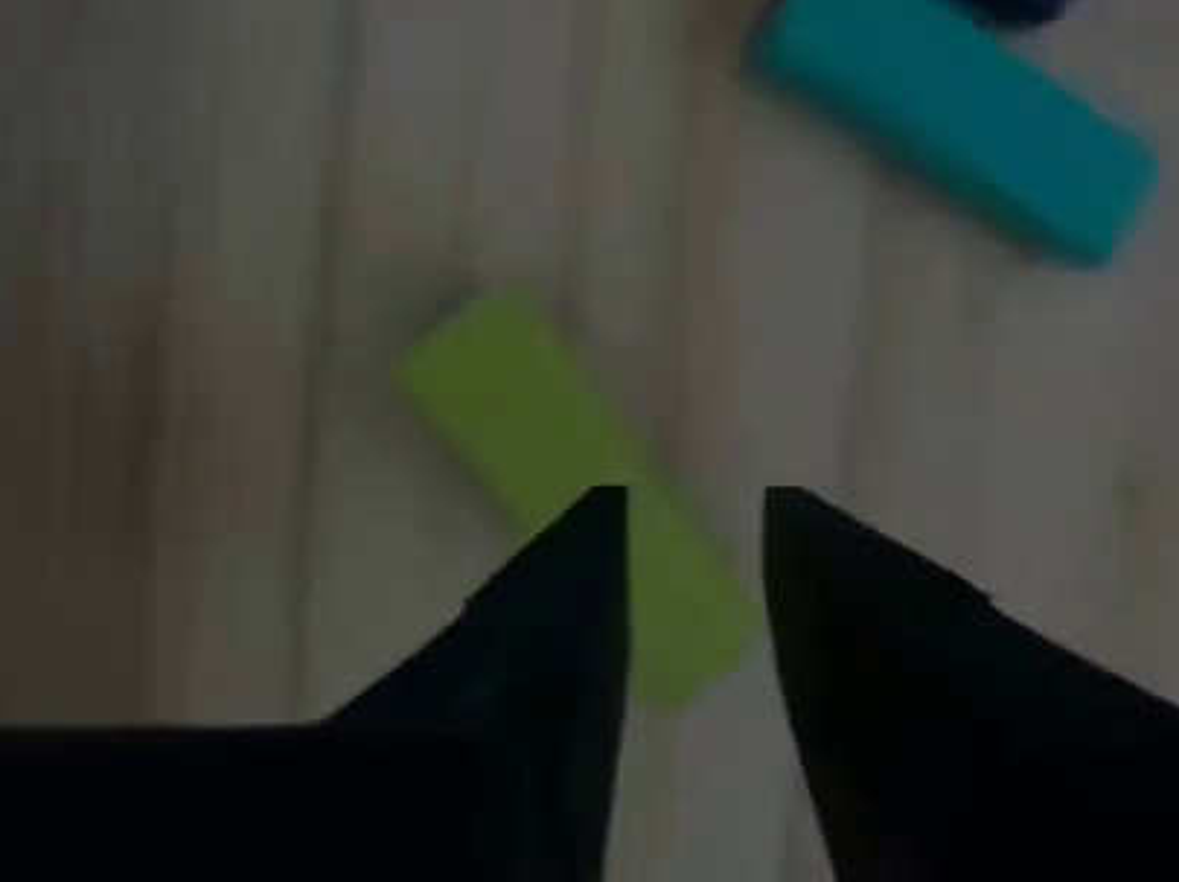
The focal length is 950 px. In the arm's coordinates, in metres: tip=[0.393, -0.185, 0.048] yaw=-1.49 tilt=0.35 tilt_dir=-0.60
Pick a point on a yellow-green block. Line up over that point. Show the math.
Yellow-green block: pixel (505, 397)
Going straight down, the gripper lands at: (613, 455)
Error right in the image ≈ -0.017 m
Error up in the image ≈ 0.010 m
Image right, in the arm's axes = (cos(yaw), sin(yaw)) = (cos(-1.49), sin(-1.49)) = (0.081, -0.997)
Image up, in the arm's axes = (-sin(yaw), cos(yaw)) = (0.997, 0.081)
Move = error right × image right + error up × image up = -0.017 × (0.081, -0.997) + 0.010 × (0.997, 0.081) = (0.009, 0.018) m
New position = tip + move = (0.393, -0.185) + (0.009, 0.018) = (0.402, -0.167) m
Distance to move = √(0.009² + 0.018²) = 0.02012 m
Lined up before moving (within 0.02 m)? 0.02012 ≥ 0.02, so no
